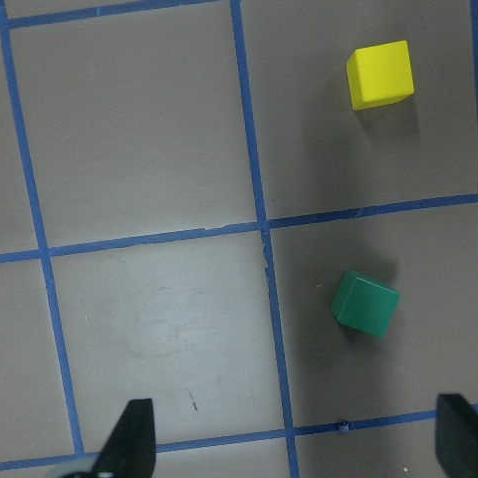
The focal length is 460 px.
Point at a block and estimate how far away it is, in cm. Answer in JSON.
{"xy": [379, 70], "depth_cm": 43.1}
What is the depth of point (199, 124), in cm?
48.3
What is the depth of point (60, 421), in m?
0.521
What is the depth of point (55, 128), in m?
0.483
